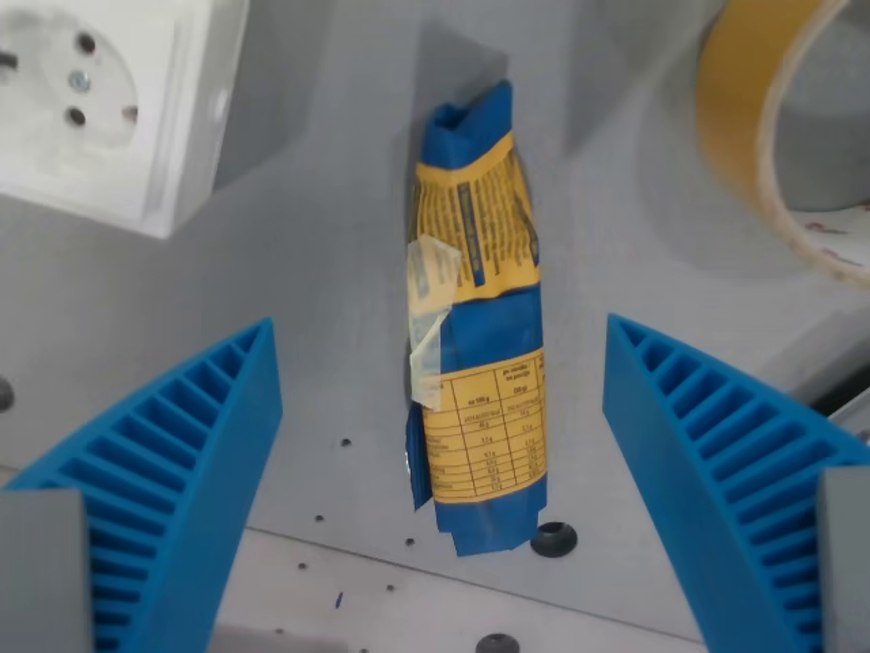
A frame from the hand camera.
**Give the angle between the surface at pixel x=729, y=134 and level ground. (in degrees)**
About 89 deg

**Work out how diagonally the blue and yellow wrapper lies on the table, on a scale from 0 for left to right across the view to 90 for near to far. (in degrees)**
About 87 deg

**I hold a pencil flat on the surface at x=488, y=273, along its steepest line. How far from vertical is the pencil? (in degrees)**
About 63 deg

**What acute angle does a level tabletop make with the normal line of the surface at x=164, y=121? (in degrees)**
About 68 deg

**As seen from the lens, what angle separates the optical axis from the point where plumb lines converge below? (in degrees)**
About 26 deg

